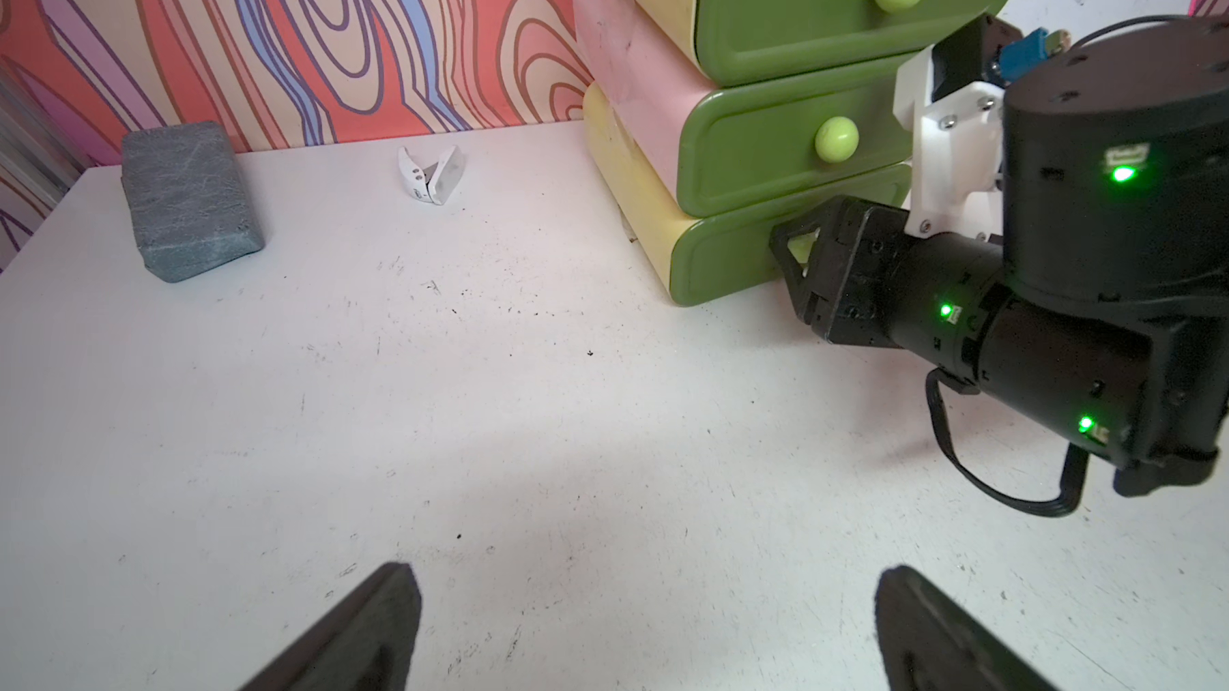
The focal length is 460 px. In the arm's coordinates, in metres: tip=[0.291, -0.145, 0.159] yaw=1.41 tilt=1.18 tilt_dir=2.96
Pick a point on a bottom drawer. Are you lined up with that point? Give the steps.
Bottom drawer: pixel (712, 258)
Where the gripper would land, going straight down: (643, 680)
Error right in the picture ≈ 0.041 m
Error up in the picture ≈ 0.210 m
Picture right, in the arm's axes = (cos(yaw), sin(yaw)) = (cos(1.41), sin(1.41)) = (0.160, 0.987)
Picture up, in the arm's axes = (-sin(yaw), cos(yaw)) = (-0.987, 0.160)
Move = error right × picture right + error up × picture up = 0.041 × (0.160, 0.987) + 0.210 × (-0.987, 0.160) = (-0.201, 0.074) m
New position = tip + move = (0.291, -0.145) + (-0.201, 0.074) = (0.090, -0.071) m
Length of the move = √((-0.201)² + 0.074²) = 0.214 m
Lined up (within 0.02 m)? 0.214 ≥ 0.02, so no
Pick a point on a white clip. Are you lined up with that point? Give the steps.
White clip: pixel (430, 184)
Where the gripper would land, going straight down: (643, 680)
Error right in the picture ≈ -0.185 m
Error up in the picture ≈ 0.317 m
Picture right, in the arm's axes = (cos(yaw), sin(yaw)) = (cos(1.41), sin(1.41)) = (0.160, 0.987)
Picture up, in the arm's axes = (-sin(yaw), cos(yaw)) = (-0.987, 0.160)
Move = error right × picture right + error up × picture up = -0.185 × (0.160, 0.987) + 0.317 × (-0.987, 0.160) = (-0.342, -0.132) m
New position = tip + move = (0.291, -0.145) + (-0.342, -0.132) = (-0.051, -0.277) m
Length of the move = √((-0.342)² + (-0.132)²) = 0.367 m
Lined up (within 0.02 m)? 0.367 ≥ 0.02, so no
